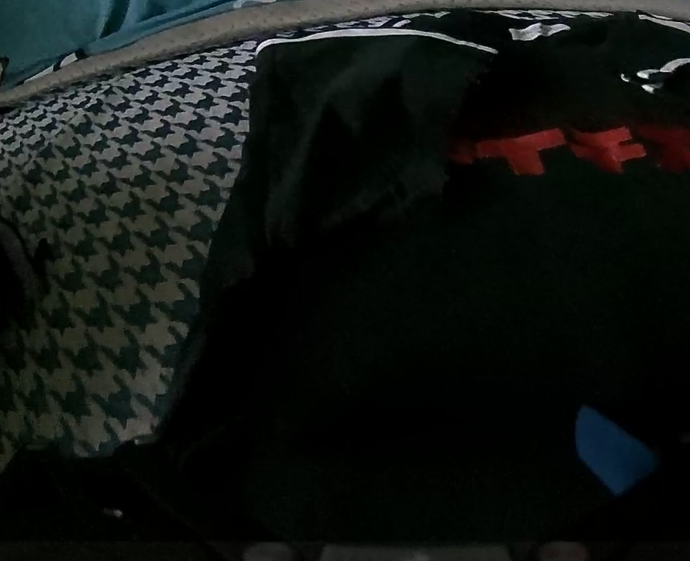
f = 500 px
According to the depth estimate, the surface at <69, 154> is 28.8cm from the camera.
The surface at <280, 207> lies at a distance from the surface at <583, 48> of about 21.1cm.
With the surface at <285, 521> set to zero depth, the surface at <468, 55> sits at 9.3cm.
